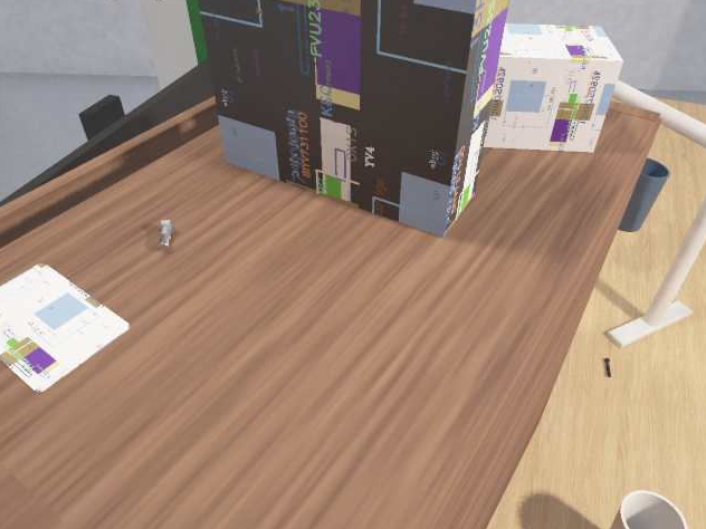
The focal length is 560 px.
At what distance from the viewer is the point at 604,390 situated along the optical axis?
32.81 inches

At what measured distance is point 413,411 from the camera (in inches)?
10.40

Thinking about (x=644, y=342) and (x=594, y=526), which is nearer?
(x=594, y=526)

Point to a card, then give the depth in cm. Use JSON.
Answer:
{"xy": [49, 326], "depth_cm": 30.2}

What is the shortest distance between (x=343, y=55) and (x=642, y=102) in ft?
2.131

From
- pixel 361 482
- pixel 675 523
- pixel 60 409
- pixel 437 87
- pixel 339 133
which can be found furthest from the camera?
pixel 675 523

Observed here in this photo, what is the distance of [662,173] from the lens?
887 millimetres

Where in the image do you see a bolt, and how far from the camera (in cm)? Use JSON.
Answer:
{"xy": [165, 233], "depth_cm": 35.0}

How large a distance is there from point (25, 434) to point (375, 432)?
0.521 ft

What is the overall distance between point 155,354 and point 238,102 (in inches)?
7.14

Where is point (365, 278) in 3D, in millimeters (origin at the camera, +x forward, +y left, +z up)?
(331, -8, -8)

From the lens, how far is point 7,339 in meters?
0.295

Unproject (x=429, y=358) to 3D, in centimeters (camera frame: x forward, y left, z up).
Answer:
(28.7, -3.9, -4.8)

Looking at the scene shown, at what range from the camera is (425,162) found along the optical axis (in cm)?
33.0

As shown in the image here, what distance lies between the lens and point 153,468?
24.3 cm

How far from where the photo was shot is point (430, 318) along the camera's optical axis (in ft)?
1.008

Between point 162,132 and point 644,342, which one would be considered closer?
point 162,132

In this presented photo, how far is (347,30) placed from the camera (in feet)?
1.000

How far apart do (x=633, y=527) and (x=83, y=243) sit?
25.49 inches
